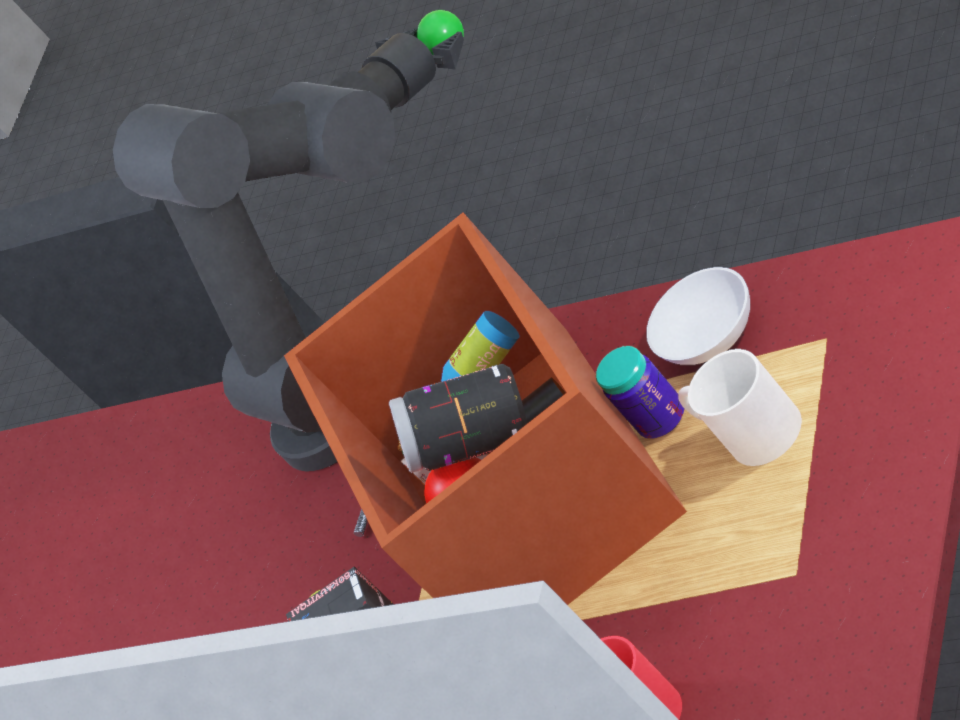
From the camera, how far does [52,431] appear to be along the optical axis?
3867mm

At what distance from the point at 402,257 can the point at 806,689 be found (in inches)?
85.97

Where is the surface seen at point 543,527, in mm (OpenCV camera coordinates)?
(66, 175, 3041)

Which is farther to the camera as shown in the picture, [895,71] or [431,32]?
[895,71]

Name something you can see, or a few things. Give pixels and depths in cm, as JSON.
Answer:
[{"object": "jar", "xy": [639, 392], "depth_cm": 313.5}, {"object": "bottle", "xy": [482, 346], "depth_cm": 318.4}]

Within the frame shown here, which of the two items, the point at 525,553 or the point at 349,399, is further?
the point at 349,399

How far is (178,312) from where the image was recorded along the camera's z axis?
4.512 m

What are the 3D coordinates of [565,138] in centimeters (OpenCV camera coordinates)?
(14.3, -37.1, 487.4)

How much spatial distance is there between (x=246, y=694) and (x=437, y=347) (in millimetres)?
923

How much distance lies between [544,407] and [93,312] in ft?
4.847

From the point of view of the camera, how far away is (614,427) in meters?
3.028

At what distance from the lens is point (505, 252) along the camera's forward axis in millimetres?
4775

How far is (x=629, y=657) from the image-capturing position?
293.1cm

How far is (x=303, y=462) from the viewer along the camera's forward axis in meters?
3.483

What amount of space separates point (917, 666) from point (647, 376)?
0.505 meters

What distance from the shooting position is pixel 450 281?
329.2 cm

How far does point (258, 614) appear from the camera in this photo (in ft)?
11.131

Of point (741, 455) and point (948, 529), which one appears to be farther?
point (741, 455)
